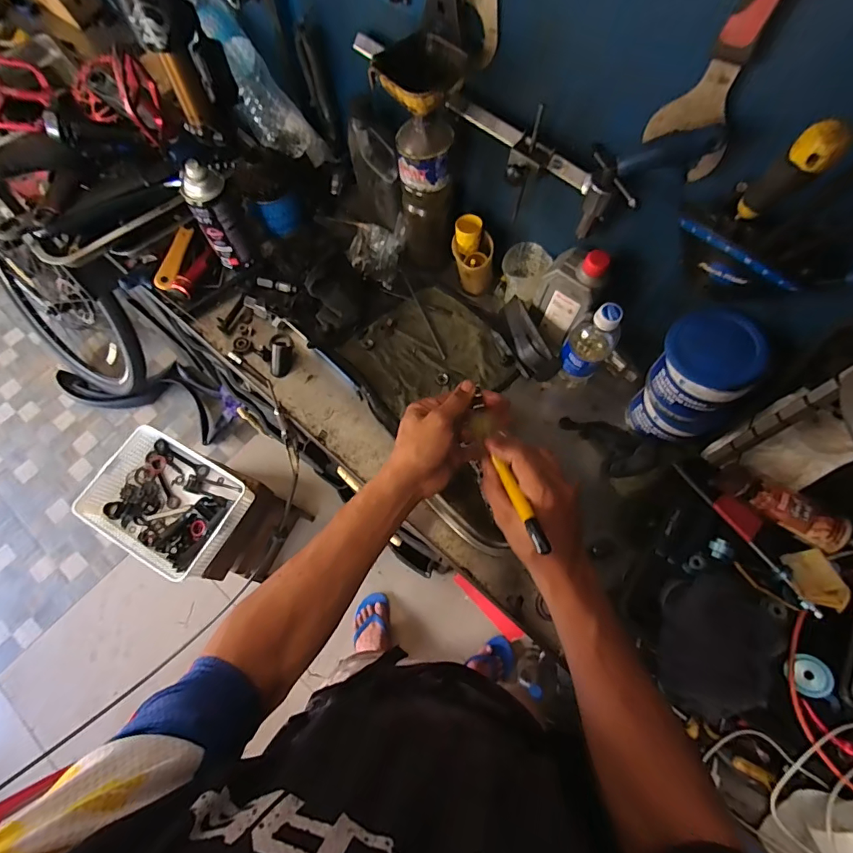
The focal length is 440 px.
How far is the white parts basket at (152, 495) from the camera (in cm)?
104.7
